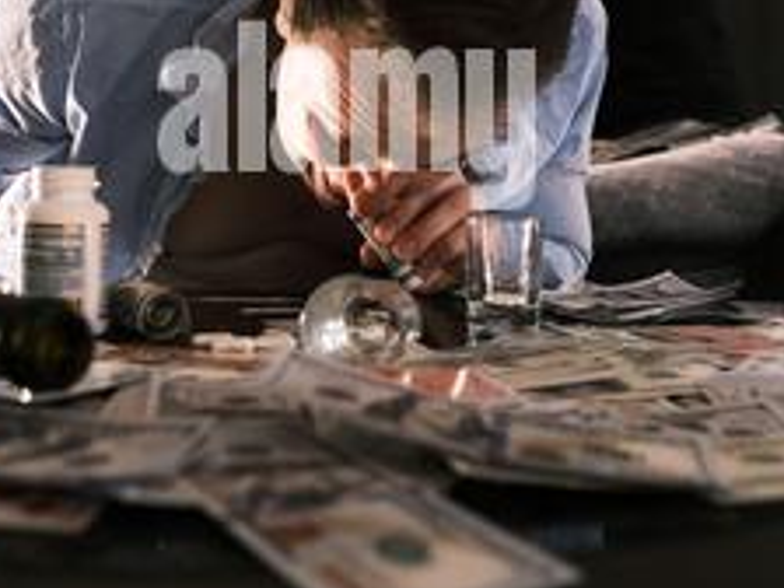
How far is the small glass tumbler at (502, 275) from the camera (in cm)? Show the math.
Opposite edges: (490, 211), (490, 339)
True span ≈ 9.8 cm
Apparent span = 339 - 211 = 128 px
Focal length ≈ 1400 px
Distance from the camera = focal length * true span / apparent span = 1400 * 9.8 / 128 = 107.2 cm
